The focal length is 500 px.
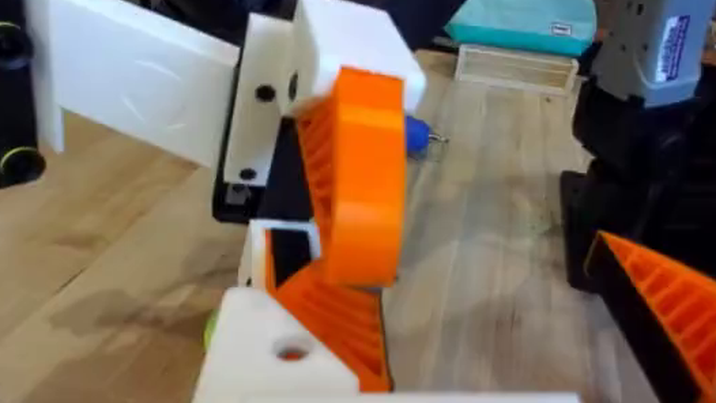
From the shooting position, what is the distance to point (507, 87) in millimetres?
819

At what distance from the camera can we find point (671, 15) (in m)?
0.325

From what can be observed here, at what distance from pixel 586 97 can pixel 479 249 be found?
6.13 inches

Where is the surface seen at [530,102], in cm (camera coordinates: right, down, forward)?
(26.6, -15.2, 77.1)

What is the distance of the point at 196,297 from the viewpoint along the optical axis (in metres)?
0.375

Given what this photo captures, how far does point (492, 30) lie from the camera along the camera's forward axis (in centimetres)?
78.5

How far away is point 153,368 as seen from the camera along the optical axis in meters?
0.320

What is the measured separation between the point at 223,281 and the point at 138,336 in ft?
0.247

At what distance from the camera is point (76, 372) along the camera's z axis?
0.313 meters

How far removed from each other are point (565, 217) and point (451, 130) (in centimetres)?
21.6

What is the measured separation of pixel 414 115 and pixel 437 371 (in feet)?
1.419

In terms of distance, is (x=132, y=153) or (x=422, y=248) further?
(x=132, y=153)

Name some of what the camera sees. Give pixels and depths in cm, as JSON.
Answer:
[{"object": "white holder", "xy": [270, 372], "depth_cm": 9.1}]

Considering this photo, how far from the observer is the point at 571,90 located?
2.654 ft

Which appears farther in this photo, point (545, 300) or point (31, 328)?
point (545, 300)

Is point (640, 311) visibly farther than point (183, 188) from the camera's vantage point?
No

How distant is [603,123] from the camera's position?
0.393 metres

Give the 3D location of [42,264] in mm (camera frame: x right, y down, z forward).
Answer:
(-250, 50, 393)
